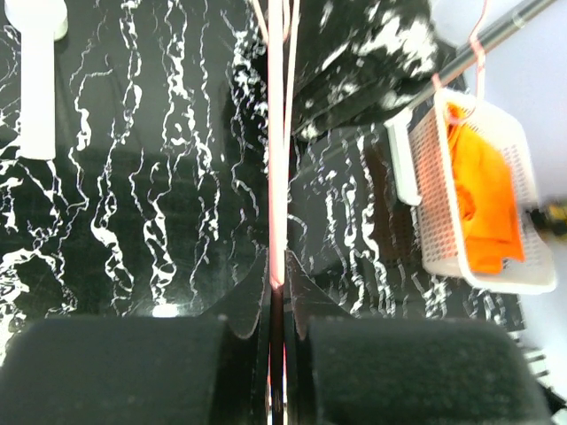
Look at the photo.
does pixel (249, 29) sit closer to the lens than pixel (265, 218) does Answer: no
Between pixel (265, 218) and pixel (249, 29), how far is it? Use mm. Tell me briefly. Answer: 321 millimeters
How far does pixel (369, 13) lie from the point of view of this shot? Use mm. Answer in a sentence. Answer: I'd say 353 millimeters.
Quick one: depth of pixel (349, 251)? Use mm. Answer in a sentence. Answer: It's 540 millimeters away.
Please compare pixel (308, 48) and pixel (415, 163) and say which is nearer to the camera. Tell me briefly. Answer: Pixel (308, 48), by the look of it.
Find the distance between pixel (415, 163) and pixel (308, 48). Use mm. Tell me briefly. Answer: Approximately 323 millimeters.
